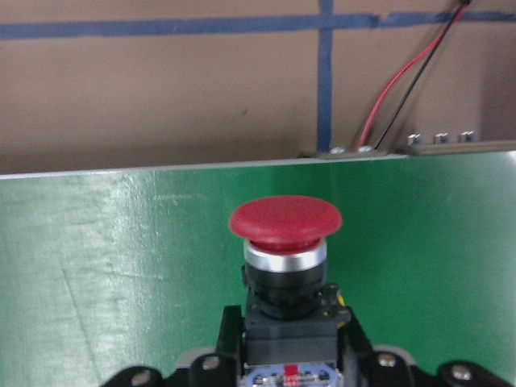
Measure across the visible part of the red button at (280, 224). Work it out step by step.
True size ≈ 4.3 cm
Edges: (230, 227), (341, 221)
Size in the image = √((341 − 230)² + (227 − 221)²) = 111 px
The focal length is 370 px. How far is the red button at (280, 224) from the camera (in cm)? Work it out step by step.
Distance = focal length × true size / size in the image = 370 × 4.3 / 111 = 14.3 cm
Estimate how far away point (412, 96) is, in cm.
26.1
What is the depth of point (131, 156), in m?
0.264
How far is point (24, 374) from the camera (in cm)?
21.1
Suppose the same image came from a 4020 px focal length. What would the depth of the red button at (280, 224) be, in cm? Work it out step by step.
Distance = focal length × true size / size in the image = 4020 × 4.3 / 111 = 155.7 cm
